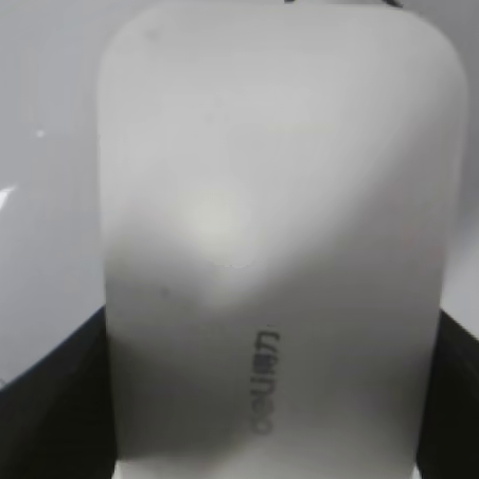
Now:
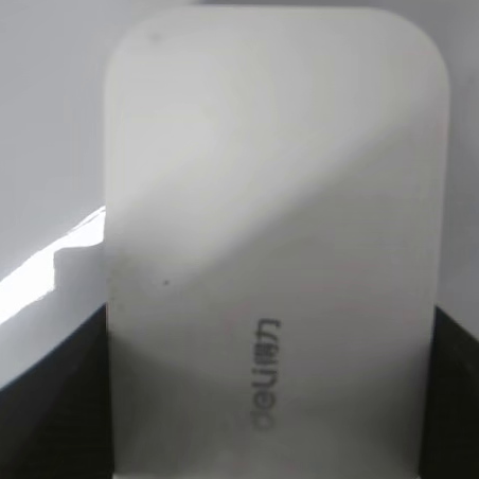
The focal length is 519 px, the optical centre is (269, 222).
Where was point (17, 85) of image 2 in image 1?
out of view
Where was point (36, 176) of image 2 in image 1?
out of view
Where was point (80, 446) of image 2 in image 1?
on the gripper
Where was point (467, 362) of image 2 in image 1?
on the gripper
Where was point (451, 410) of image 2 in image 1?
on the gripper
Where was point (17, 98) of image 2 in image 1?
out of view
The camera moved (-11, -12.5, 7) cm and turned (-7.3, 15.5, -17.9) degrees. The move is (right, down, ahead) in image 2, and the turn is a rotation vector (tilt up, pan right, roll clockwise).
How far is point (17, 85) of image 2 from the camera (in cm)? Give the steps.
Match in image 1: out of view, so can't triangulate
Depth ≈ 13.0 cm
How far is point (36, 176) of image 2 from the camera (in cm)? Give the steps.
Match in image 1: out of view, so can't triangulate
Depth ≈ 13.5 cm
